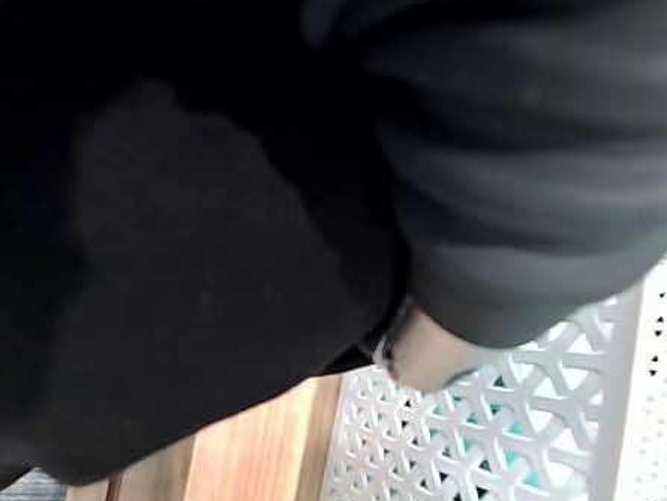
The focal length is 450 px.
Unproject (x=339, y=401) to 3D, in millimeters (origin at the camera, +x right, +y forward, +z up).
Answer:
(3, 244, -84)

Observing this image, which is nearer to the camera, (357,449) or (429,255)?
(429,255)

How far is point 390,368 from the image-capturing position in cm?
9.8

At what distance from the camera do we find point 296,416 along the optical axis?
0.229m

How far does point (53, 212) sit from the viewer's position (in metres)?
0.065

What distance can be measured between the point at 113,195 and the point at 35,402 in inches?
1.44

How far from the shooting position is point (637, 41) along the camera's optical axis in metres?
0.050

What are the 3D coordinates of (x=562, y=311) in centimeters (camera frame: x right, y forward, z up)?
(3.7, 7.6, -1.0)

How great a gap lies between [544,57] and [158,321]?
2.47 inches

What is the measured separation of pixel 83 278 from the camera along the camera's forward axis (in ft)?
0.220

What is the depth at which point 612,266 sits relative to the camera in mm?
72

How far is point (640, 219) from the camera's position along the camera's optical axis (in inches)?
2.54

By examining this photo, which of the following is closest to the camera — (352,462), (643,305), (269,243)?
(269,243)

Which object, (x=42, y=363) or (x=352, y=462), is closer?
(x=42, y=363)

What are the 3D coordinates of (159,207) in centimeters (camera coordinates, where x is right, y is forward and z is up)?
(-2.7, 6.9, 0.6)

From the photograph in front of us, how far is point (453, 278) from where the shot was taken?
0.074 meters

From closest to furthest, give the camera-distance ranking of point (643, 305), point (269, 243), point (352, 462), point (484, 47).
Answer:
1. point (484, 47)
2. point (269, 243)
3. point (643, 305)
4. point (352, 462)

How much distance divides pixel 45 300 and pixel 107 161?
2.3 centimetres

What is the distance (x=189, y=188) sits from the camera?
70 millimetres

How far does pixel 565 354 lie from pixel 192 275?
0.122 m

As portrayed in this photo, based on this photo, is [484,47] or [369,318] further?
[369,318]

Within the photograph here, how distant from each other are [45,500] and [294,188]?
65.5 cm
